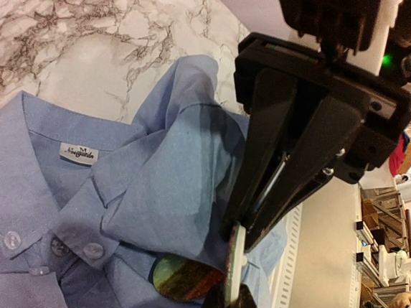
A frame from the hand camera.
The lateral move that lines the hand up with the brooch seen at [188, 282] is 1.9 centimeters left.
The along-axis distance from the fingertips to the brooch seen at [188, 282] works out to 1.1 centimeters.
